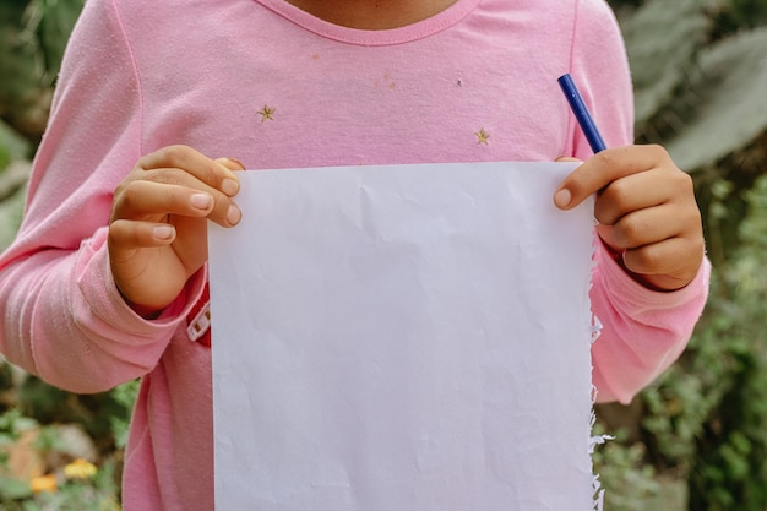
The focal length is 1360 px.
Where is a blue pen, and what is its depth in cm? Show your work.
Pixel: (581, 113)
Endpoints: (562, 75), (600, 150)
Apparent size = √((600 − 562)² + (150 − 75)²) = 84 px
Actual size ≈ 4.2 cm
Depth = focal length × actual size / apparent size = 1360 × 4.2 / 84 = 68.0 cm
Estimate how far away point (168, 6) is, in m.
0.784
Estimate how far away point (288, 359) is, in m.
0.675
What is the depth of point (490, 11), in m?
0.794
